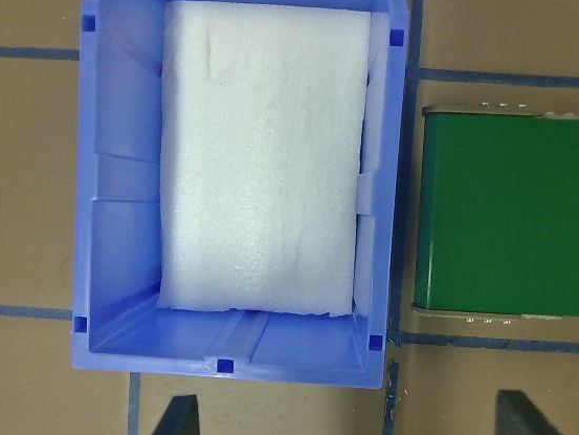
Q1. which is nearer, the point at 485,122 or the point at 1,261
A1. the point at 485,122

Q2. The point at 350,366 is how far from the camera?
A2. roughly 31.1 cm

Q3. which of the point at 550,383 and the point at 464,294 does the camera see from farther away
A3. the point at 550,383

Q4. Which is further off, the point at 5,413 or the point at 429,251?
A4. the point at 5,413

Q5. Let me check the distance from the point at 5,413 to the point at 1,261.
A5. roughly 14.5 cm

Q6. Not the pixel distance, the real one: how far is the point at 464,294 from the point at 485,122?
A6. roughly 12.9 cm

